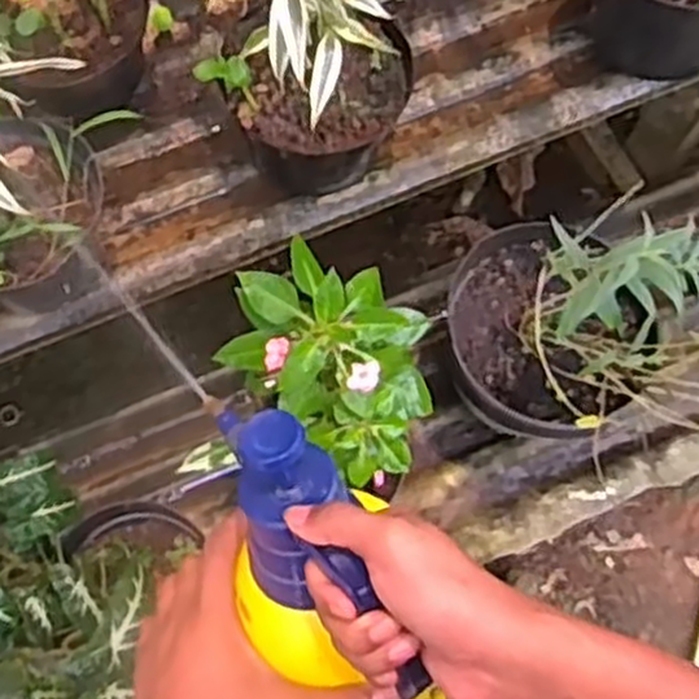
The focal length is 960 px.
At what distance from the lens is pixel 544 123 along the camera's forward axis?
1.02 m

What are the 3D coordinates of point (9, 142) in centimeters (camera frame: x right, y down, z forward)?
(-32.3, -19.7, 87.0)

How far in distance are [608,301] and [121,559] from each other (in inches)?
21.46

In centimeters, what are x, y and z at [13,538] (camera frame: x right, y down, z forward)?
(-31.9, 18.0, 89.8)

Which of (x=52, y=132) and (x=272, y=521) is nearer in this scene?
(x=272, y=521)

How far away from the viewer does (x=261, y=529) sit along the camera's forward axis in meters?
0.53

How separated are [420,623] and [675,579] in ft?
4.33

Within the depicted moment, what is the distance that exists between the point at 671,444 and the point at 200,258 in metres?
0.64

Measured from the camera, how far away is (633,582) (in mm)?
1656

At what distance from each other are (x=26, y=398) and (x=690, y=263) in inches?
50.13

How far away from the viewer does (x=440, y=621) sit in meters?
0.46

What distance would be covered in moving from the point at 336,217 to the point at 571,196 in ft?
3.16

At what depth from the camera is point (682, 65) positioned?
40.48 inches

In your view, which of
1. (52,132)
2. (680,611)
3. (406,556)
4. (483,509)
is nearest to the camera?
(406,556)

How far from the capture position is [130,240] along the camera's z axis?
0.96 metres

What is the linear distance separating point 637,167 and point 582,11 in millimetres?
384

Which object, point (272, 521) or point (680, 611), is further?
point (680, 611)

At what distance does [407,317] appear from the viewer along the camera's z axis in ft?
2.97

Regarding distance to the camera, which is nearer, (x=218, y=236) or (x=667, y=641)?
(x=218, y=236)

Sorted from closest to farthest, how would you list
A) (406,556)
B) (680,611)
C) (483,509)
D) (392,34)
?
(406,556)
(392,34)
(483,509)
(680,611)

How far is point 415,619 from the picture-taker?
0.46m

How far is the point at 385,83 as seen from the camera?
2.974 feet

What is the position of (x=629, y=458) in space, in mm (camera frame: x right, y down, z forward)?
(338, 130, 1223)
